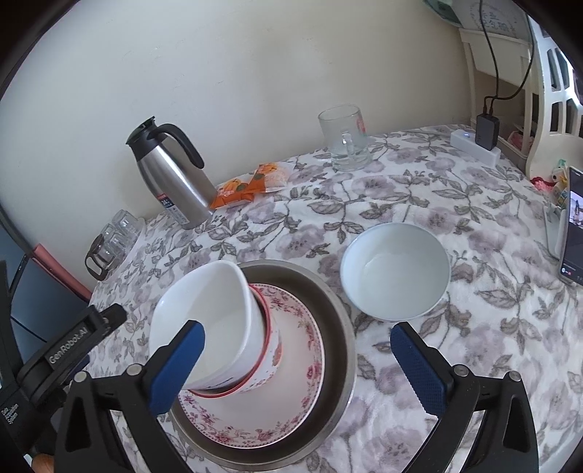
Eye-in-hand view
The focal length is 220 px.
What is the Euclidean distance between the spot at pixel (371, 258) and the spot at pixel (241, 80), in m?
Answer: 0.479 metres
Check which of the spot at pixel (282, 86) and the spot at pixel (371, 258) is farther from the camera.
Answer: The spot at pixel (282, 86)
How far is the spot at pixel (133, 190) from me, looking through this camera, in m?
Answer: 0.588 metres
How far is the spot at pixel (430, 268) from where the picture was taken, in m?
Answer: 0.206 metres
